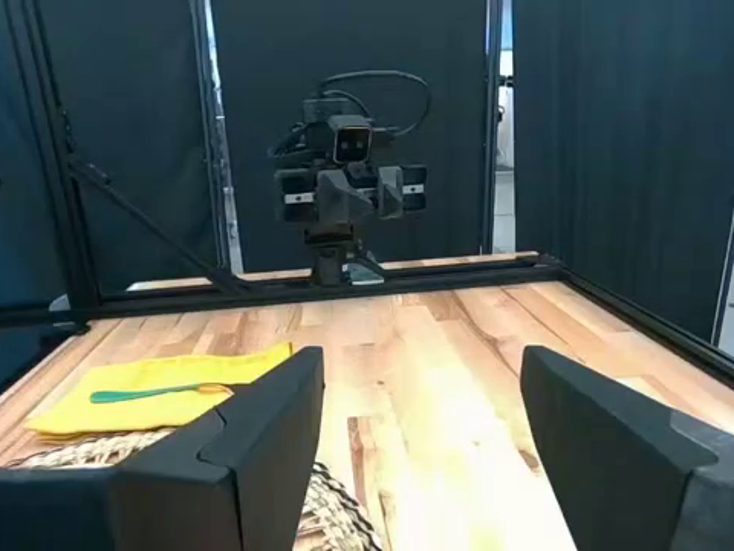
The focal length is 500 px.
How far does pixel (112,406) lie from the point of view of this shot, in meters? 0.481 m
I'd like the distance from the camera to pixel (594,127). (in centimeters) 160.0 cm
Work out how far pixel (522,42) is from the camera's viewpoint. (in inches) 60.3 in
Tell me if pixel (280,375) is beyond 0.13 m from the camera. No
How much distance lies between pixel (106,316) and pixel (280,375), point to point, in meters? 0.746 m
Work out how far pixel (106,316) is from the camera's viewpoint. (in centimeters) 73.4 cm
